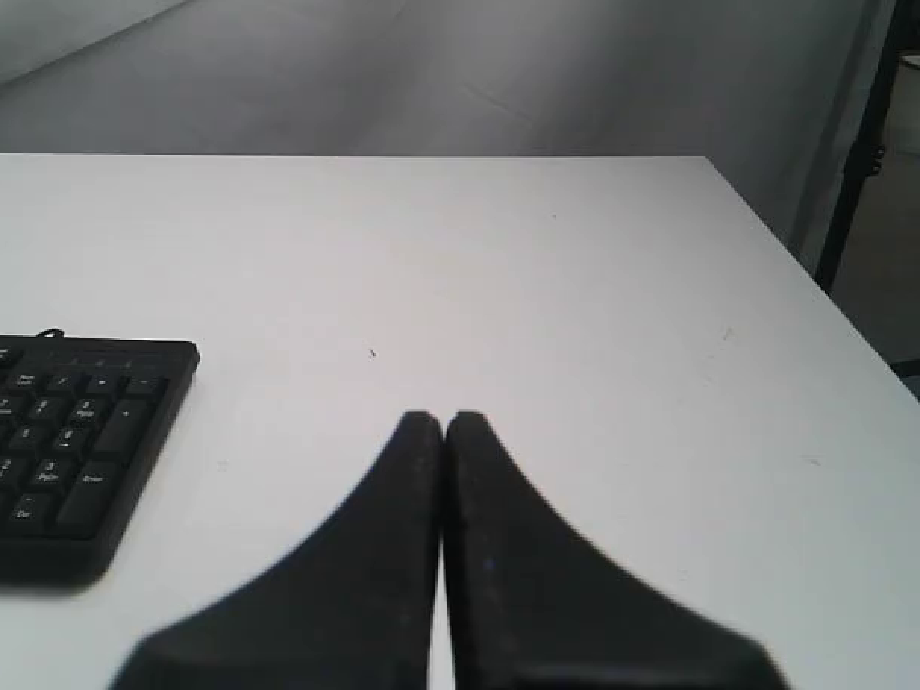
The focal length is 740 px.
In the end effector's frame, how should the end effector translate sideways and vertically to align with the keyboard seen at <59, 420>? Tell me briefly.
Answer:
Move 17 centimeters left and 10 centimeters down.
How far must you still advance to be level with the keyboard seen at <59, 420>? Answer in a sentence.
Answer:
Along the gripper's pointing direction, the keyboard seen at <59, 420> lies ahead of the fingertips by 20 centimeters.
